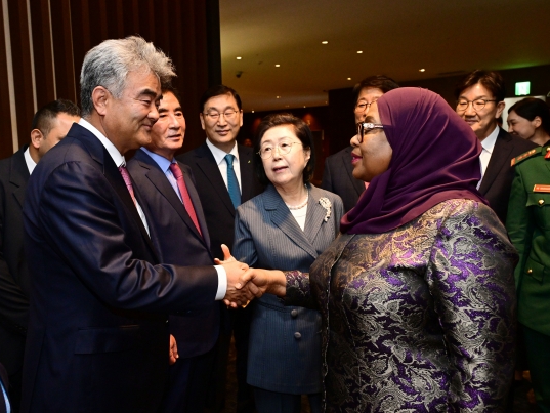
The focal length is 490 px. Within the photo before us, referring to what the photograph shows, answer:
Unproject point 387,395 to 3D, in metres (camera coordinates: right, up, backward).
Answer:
(0.31, -0.52, -1.35)

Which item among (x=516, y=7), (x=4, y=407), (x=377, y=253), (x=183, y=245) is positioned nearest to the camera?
(x=4, y=407)

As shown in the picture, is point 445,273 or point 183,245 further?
point 183,245

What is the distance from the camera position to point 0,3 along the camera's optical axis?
315cm

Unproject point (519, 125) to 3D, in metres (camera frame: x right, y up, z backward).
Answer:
(2.29, 0.76, -4.67)

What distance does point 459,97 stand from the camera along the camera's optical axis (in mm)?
3444

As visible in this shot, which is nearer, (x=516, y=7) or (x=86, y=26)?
(x=86, y=26)

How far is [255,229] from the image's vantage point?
222 cm

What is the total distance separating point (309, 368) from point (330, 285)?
720 millimetres

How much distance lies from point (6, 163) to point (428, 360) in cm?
210

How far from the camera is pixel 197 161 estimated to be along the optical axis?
310 centimetres

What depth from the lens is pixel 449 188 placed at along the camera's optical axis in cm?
138

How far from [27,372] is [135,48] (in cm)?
111

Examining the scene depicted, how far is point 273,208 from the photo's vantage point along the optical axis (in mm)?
2267

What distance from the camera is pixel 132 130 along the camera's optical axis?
5.48ft

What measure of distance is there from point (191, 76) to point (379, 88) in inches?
82.7

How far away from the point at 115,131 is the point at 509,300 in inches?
51.0

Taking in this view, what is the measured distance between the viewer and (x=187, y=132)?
450 centimetres

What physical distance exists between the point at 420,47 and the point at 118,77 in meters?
9.05

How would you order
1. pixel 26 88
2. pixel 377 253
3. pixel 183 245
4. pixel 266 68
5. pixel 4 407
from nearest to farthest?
pixel 4 407, pixel 377 253, pixel 183 245, pixel 26 88, pixel 266 68

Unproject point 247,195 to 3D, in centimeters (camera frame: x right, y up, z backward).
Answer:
(-18, 7, -310)

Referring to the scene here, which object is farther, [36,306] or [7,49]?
[7,49]

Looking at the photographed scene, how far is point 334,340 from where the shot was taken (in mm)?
1516
